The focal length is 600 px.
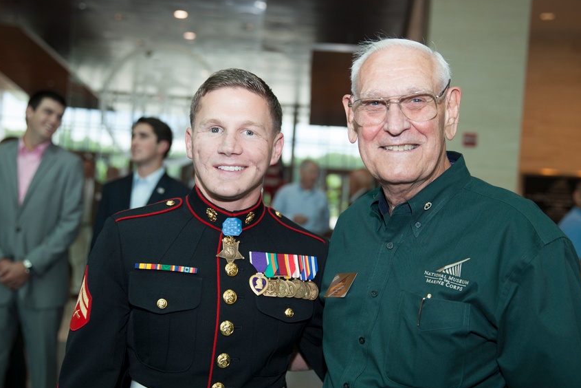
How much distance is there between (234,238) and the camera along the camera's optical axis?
5.28ft

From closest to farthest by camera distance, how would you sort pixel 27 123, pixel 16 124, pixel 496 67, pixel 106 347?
pixel 106 347, pixel 27 123, pixel 496 67, pixel 16 124

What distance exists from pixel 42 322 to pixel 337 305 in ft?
7.23

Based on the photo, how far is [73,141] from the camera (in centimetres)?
758

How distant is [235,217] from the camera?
1.62m

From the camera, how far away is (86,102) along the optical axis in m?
7.48

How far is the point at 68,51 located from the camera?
9841 mm

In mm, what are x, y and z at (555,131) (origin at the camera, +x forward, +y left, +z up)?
(8865, -3877, 922)

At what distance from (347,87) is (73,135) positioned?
358cm

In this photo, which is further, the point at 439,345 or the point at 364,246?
the point at 364,246

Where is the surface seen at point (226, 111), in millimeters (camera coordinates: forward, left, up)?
(1478, 159, 206)

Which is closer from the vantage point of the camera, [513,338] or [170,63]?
[513,338]

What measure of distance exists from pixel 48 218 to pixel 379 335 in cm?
240

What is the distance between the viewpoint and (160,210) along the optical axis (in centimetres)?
163

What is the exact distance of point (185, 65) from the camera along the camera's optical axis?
24.4ft

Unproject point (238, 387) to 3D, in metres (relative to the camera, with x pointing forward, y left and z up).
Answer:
(1.48, 0.13, -0.48)

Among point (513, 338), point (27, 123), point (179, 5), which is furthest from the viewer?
point (179, 5)

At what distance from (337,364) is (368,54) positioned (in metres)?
0.78

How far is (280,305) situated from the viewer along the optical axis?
5.12ft

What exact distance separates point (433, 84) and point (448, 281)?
483mm

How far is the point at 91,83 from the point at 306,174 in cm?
324

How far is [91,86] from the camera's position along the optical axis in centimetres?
761

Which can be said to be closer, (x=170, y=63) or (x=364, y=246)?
(x=364, y=246)
